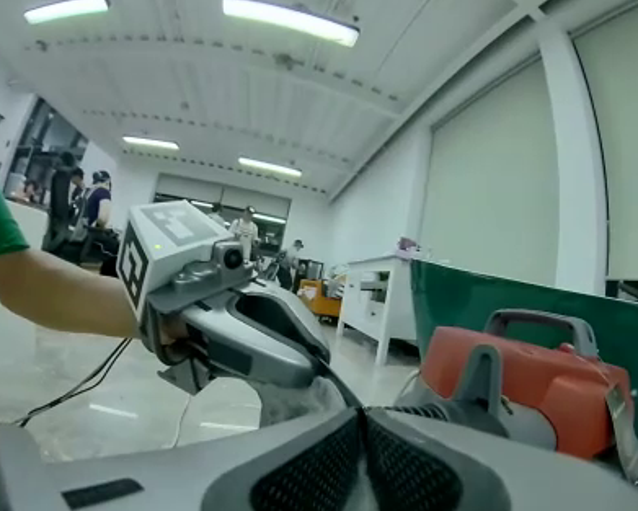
Input: Can you tell how far the spot at pixel (144, 257) is from the camera?
Output: about 16.8 centimeters
Input: What is the depth value of the spot at pixel (206, 260)?
Output: about 21.3 centimeters
Input: Along the optical axis, what's the offset from the spot at pixel (547, 278) to the spot at pixel (310, 247)?
Output: about 486.8 centimeters
Input: Guess how far the spot at pixel (196, 262) is from the lens.
Output: about 20.4 centimeters
Input: How far away does the spot at pixel (420, 340) sit from the point where this was shot?
Output: about 83.0 centimeters
Input: Quick check: how far is the spot at pixel (144, 257) from the spot at pixel (420, 340)?
Output: about 88.8 centimeters
Input: Camera-to-spot at pixel (183, 113) range?
Output: about 384.5 centimeters
Input: How far is it from the spot at pixel (183, 113) over to the spot at pixel (547, 278)?
Output: about 520.3 centimeters
